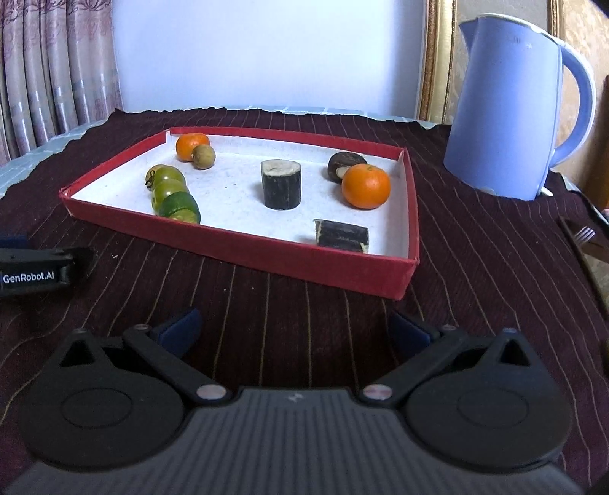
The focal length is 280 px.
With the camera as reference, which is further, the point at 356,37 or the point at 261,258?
the point at 356,37

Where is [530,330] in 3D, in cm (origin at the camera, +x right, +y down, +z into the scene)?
(15.6, 5.8, 13.2)

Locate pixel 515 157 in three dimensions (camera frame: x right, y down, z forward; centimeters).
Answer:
(25.9, -10.0, 24.7)

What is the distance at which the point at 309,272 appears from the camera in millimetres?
168

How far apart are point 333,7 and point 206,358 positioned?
893mm

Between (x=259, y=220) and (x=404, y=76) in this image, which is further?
(x=404, y=76)

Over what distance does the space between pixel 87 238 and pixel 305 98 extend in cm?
78.9

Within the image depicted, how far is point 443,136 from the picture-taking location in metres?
0.448

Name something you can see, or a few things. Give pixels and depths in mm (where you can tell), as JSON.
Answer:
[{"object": "fork", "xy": [584, 234]}, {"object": "blue kettle", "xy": [510, 110], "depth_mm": 226}, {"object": "dark chestnut", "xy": [344, 164]}, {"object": "red-walled tray", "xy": [243, 248], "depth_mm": 171}]

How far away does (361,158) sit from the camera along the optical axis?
0.885ft

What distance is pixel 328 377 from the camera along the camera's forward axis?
12.3 cm

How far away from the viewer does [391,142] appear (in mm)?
403

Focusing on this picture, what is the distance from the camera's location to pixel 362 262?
0.149 m

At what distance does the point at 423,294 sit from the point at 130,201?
0.909 ft

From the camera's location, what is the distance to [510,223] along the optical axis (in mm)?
229

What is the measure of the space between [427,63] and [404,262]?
0.673 meters

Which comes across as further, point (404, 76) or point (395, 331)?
point (404, 76)

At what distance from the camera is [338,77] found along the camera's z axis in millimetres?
743
